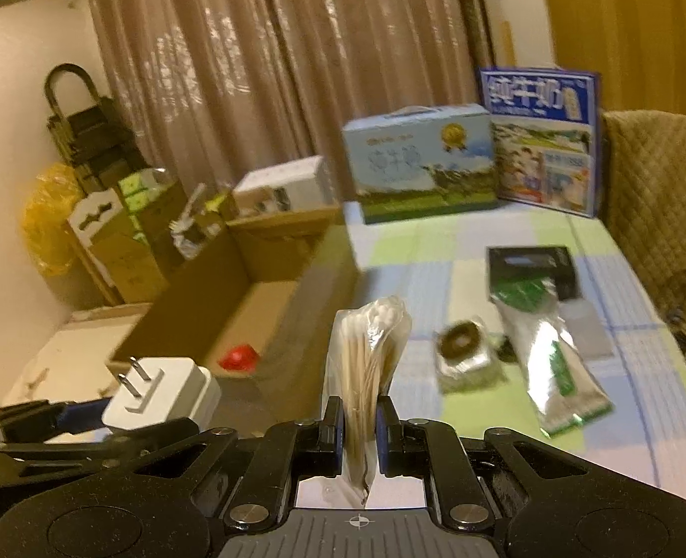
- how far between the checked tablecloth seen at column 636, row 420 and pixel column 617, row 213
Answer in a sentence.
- The vector from the checked tablecloth seen at column 636, row 420 to pixel column 617, row 213 has a length of 554 mm.
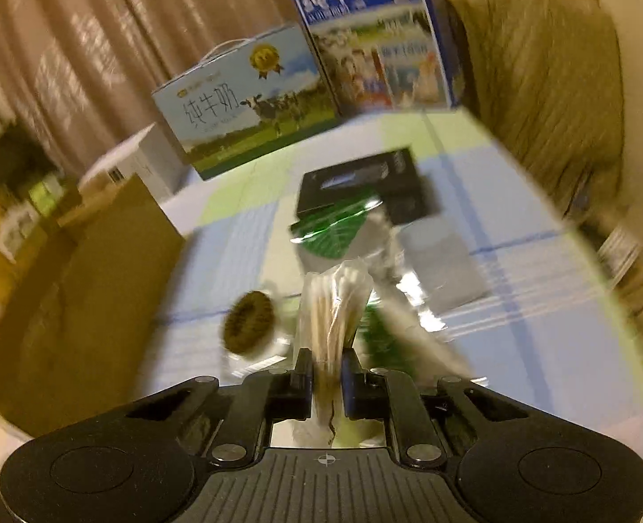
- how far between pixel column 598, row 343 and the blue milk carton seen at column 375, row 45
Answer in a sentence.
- The vector from pixel column 598, row 343 to the blue milk carton seen at column 375, row 45 has a length of 494 mm.
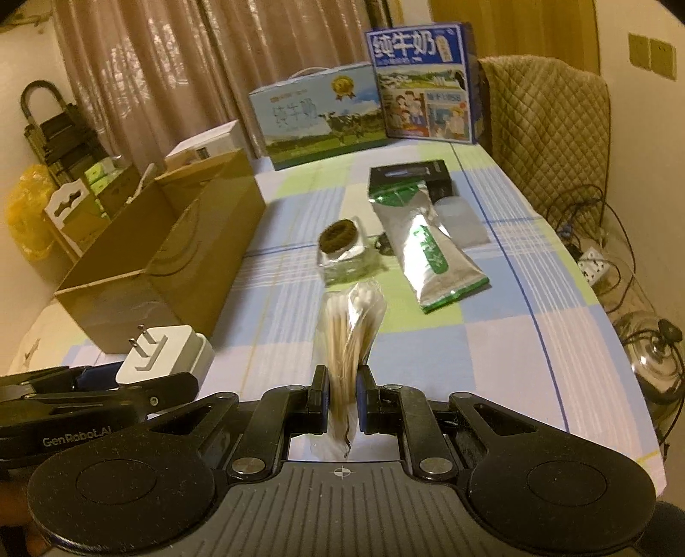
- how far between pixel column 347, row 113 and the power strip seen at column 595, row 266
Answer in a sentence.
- The vector from pixel column 347, row 113 to the power strip seen at column 595, row 266 has a length of 685 mm.
